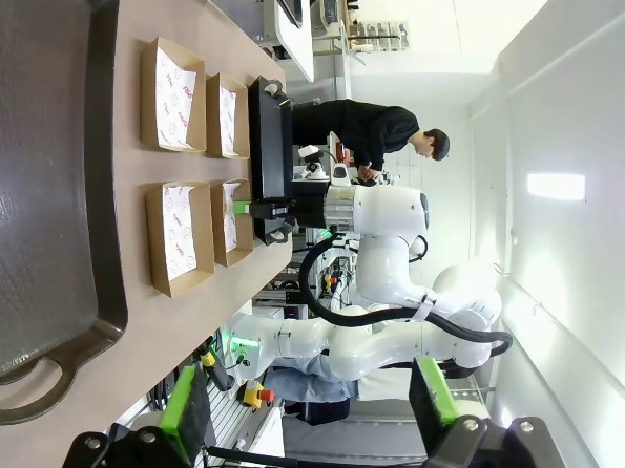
Between pixel (599, 179) and pixel (355, 368), which is at greater depth? Reply in plain English.

Pixel (599, 179).

Between pixel (590, 59) and pixel (517, 160), which is at greater depth? Reply in plain English.

Pixel (517, 160).

Between pixel (502, 52) and pixel (249, 368), which is at greater depth? Reply in plain English.

Pixel (502, 52).

